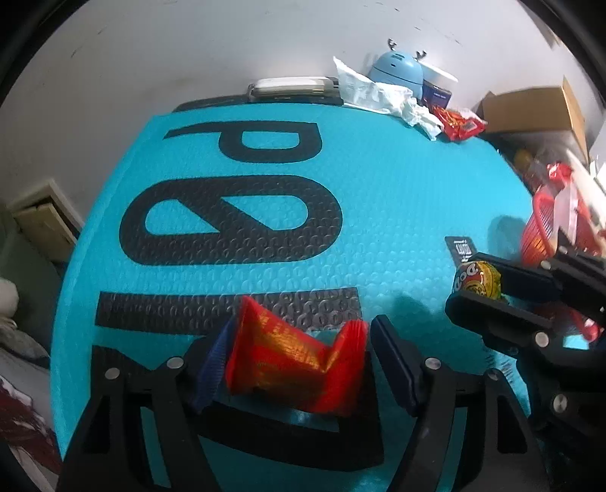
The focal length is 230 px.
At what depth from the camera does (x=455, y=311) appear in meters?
0.08

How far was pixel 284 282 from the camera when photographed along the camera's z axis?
0.447 ft

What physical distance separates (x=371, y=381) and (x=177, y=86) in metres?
0.46

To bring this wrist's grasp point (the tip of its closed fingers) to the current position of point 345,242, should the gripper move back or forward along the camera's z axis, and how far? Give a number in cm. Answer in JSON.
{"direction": "forward", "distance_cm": 2.5}

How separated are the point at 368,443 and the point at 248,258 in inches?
5.14

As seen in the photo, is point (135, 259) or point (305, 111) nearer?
point (135, 259)

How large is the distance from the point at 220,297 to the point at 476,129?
0.41 meters

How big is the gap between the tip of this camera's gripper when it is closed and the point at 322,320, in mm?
12

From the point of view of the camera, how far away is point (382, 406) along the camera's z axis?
0.336 ft

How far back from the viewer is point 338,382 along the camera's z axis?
84 millimetres

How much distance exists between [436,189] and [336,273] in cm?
15.1

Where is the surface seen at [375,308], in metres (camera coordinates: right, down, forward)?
(0.044, 0.032, 0.133)

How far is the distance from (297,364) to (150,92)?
0.45 meters

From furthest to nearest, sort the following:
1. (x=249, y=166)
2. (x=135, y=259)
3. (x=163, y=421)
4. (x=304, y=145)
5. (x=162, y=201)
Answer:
(x=304, y=145), (x=249, y=166), (x=162, y=201), (x=135, y=259), (x=163, y=421)

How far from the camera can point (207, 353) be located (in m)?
0.08

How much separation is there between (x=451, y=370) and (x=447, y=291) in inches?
3.81

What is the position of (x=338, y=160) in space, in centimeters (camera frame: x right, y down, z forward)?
(3.4, -9.0, 20.3)

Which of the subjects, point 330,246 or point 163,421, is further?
point 330,246

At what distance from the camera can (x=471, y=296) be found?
0.253ft

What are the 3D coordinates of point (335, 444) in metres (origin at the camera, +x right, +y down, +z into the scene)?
(0.018, 0.097, 0.090)

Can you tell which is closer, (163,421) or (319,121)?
(163,421)

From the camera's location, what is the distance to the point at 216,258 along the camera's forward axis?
0.459ft

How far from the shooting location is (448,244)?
0.543 feet

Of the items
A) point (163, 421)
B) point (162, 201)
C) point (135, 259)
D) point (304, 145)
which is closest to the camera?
point (163, 421)

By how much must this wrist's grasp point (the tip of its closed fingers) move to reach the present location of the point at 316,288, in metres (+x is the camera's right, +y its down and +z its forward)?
(0.009, -0.016, 0.006)

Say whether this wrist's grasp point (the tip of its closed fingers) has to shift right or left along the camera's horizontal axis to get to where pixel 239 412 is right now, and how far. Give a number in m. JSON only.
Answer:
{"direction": "left", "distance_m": 0.031}

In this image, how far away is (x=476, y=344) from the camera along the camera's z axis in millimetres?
123
